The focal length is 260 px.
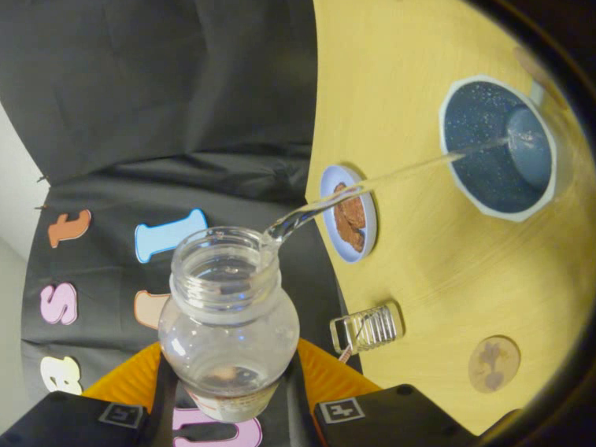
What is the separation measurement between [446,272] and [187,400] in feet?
2.419

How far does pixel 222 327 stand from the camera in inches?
3.29

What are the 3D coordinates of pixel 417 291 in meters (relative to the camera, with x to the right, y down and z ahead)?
(0.175, 0.103, 0.327)

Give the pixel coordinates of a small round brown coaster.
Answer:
(493,363)

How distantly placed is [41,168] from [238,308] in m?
1.633

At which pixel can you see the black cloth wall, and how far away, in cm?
[164,89], 79.5 cm

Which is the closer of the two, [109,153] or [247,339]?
[247,339]

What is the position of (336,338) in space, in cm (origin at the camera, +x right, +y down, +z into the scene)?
(7.8, 22.5, 41.1)

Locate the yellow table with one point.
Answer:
[416, 105]

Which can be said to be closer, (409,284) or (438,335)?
(438,335)

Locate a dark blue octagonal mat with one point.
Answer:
[482, 145]

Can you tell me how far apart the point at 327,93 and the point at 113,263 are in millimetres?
948

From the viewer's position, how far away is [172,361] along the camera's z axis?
85 mm

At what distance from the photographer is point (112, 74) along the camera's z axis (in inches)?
25.91

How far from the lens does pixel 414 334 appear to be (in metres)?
0.327

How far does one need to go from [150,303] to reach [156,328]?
10.0cm

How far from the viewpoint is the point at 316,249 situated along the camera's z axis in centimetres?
83.8

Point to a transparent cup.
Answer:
(229, 346)

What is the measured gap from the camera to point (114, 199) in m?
0.973

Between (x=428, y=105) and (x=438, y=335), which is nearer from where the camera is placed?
(x=428, y=105)

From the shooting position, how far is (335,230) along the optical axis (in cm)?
58.4

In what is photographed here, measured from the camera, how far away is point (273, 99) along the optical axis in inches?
37.05

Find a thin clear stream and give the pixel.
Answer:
(392, 175)
